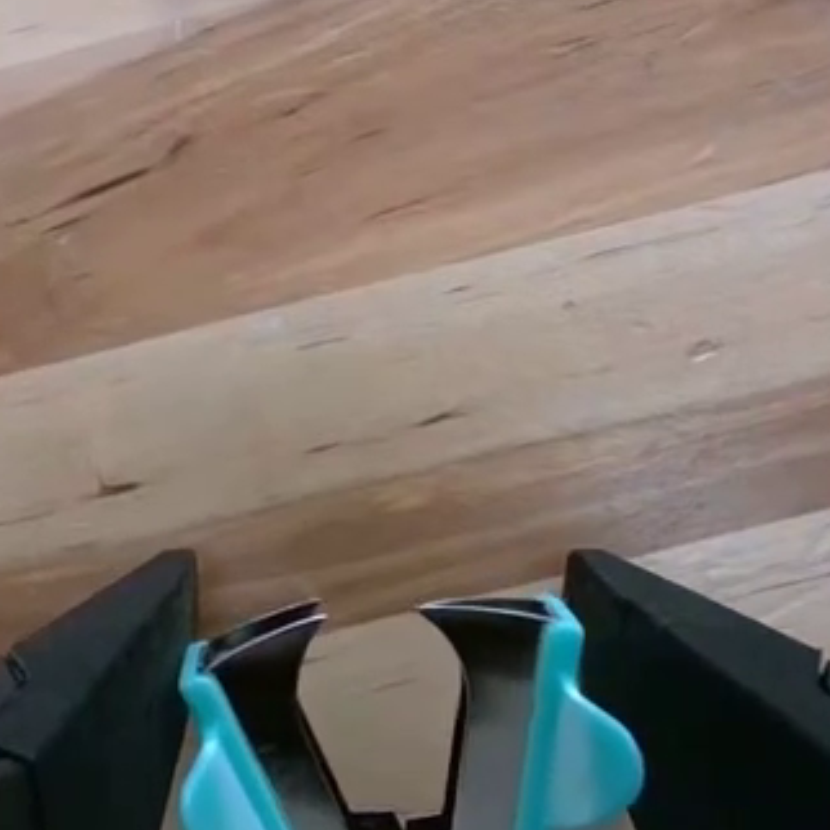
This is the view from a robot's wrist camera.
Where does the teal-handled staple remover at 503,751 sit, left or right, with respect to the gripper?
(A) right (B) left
(A) right
